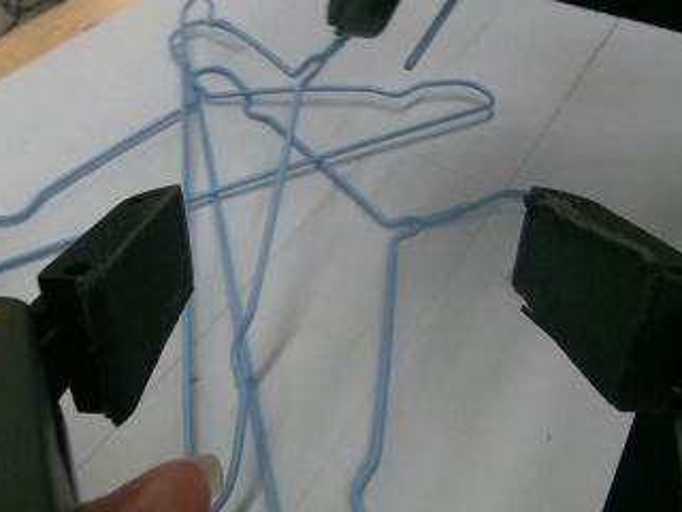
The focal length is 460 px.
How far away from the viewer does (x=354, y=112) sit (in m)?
0.35

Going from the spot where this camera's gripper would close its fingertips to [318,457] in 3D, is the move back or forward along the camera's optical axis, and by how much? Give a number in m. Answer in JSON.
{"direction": "forward", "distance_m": 0.105}

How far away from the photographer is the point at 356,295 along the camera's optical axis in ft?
0.86

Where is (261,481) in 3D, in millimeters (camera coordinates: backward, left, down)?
(-207, 36, 102)

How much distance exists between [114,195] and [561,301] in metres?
0.29

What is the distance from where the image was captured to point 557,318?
0.09 metres

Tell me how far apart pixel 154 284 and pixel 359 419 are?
6.26 inches

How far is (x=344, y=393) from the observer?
0.755ft

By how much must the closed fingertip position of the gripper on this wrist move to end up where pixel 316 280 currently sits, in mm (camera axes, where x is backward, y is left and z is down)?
(-159, 15, 19)

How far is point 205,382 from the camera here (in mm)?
232

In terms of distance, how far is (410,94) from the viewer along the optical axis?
0.36 m

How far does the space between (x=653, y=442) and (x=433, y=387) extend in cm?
10.4

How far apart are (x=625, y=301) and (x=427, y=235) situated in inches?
8.18

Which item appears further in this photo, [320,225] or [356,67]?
[356,67]

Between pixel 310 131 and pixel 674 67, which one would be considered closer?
pixel 310 131

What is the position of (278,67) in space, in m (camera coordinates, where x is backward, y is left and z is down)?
(-0.379, 0.052, -0.156)

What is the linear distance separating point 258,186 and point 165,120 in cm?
10.2

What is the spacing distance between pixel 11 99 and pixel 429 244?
346mm

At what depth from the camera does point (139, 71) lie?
1.235ft

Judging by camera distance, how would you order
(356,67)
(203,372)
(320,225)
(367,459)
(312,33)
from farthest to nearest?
(312,33) → (356,67) → (320,225) → (203,372) → (367,459)

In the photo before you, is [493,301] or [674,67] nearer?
[493,301]

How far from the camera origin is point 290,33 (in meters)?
0.41

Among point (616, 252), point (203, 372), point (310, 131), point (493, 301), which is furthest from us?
point (310, 131)

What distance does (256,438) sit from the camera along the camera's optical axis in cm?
21.7

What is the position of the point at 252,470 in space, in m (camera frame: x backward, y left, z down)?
(-0.209, 0.041, 0.098)

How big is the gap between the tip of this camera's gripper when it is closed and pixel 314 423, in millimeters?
143

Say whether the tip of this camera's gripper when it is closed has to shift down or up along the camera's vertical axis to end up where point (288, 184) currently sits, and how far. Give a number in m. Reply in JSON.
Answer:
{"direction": "up", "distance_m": 0.043}
